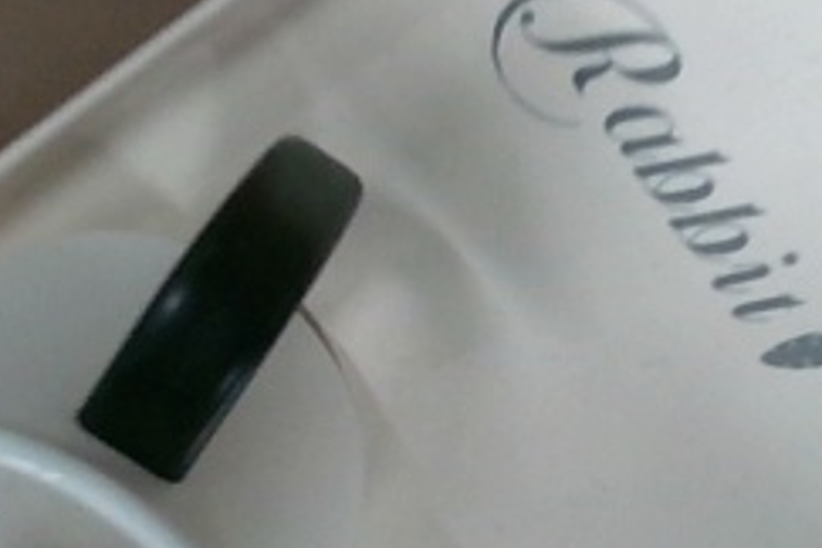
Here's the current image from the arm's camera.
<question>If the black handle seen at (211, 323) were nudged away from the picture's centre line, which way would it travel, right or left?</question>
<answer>Left.</answer>
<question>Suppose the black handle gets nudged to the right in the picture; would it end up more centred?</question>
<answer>Yes.</answer>
